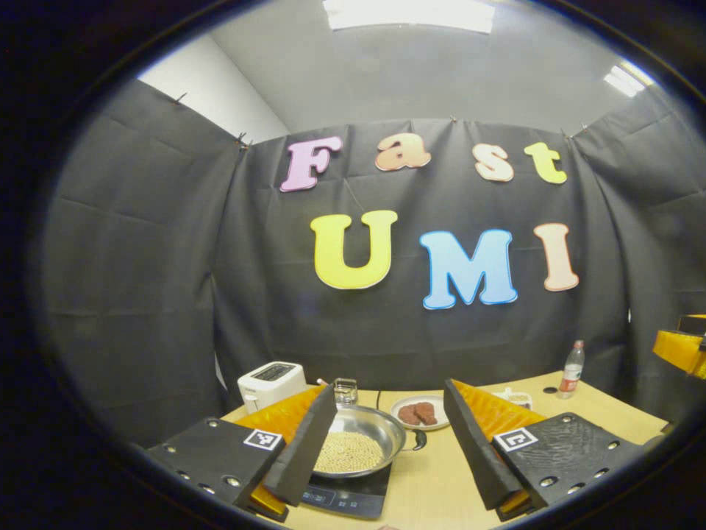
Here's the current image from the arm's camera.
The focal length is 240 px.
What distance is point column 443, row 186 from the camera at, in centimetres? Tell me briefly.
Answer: Point column 443, row 186 lies at roughly 89.1 centimetres from the camera.
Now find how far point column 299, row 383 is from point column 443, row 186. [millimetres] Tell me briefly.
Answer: The real-world distance between point column 443, row 186 and point column 299, row 383 is approximately 1014 millimetres.
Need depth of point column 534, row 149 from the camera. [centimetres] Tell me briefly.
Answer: The z-distance from the camera to point column 534, row 149 is 81.8 centimetres.
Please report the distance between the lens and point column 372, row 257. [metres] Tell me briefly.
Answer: The z-distance from the camera to point column 372, row 257 is 0.885 metres.
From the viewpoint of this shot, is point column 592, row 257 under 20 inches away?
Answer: Nope
